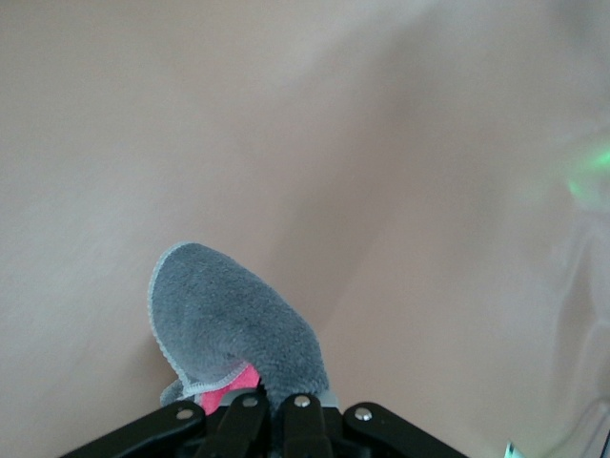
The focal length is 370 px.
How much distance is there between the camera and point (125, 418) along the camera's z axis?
313mm

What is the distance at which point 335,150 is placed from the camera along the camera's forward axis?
0.488 metres

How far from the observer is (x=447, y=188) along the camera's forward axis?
575 millimetres

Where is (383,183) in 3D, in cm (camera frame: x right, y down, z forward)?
(10.5, -6.9, 51.5)

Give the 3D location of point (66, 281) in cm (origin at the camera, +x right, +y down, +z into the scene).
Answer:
(-20.9, 4.2, 31.6)

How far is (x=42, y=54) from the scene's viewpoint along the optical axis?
35.0 cm

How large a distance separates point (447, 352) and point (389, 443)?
0.448 metres

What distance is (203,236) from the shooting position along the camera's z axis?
38.1cm

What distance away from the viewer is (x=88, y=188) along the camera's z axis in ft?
1.120

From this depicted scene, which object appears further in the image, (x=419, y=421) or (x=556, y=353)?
(x=556, y=353)

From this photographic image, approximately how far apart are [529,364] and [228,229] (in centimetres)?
50.8

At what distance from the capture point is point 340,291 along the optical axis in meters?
0.442

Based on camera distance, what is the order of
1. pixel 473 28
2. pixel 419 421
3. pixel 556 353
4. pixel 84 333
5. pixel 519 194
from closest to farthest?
pixel 84 333
pixel 419 421
pixel 556 353
pixel 519 194
pixel 473 28

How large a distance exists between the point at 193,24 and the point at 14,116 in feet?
0.719

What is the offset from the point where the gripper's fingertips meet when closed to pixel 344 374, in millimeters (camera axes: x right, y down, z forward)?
(52, 98, 254)

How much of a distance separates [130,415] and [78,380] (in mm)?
52

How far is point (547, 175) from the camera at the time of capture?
722 mm

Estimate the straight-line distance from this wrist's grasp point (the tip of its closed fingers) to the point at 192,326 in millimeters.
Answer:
46

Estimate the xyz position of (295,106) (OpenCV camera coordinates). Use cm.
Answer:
(-1.6, -16.3, 47.6)

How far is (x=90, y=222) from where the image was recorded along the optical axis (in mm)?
335

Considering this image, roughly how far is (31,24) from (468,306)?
0.614 m

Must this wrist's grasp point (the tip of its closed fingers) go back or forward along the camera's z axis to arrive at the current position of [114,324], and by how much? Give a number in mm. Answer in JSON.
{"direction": "forward", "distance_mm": 161}

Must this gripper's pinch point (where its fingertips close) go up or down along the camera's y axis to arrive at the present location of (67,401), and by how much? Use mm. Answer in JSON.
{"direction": "down", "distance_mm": 74}

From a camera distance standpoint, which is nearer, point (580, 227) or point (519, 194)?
point (519, 194)

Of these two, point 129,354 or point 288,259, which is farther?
point 288,259

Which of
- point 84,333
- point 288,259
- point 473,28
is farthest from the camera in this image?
point 473,28

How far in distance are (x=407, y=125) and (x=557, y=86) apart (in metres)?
0.510
